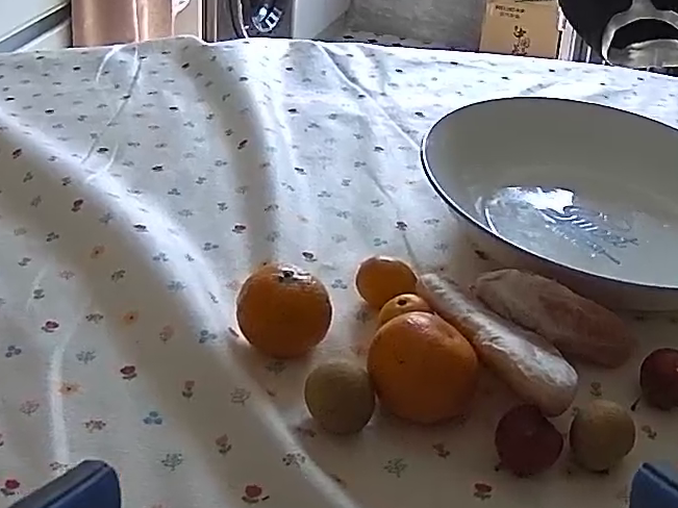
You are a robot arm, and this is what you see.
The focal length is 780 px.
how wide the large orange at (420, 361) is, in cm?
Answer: Approximately 4.1 cm
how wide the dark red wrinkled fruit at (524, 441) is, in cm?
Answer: Approximately 2.6 cm
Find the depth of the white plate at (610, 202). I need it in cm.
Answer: Approximately 45.2 cm
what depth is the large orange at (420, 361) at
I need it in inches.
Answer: Approximately 11.2 in
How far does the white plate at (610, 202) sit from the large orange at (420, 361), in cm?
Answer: Approximately 22.3 cm
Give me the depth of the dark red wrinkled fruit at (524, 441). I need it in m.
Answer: Approximately 0.274 m
